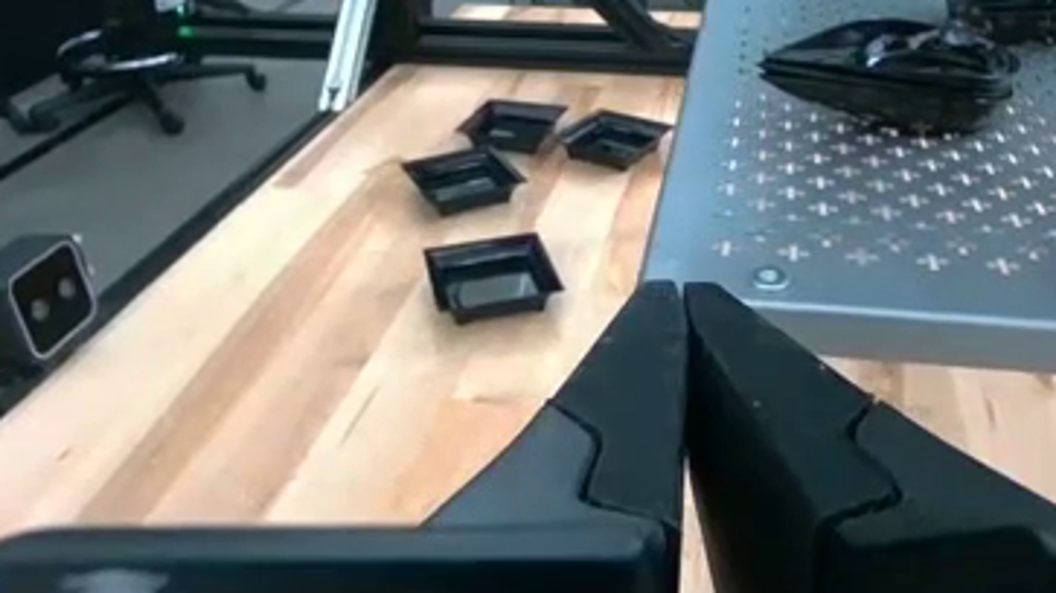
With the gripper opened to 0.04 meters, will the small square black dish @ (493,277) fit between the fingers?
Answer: No.
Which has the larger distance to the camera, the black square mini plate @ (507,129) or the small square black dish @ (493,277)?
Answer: The black square mini plate.
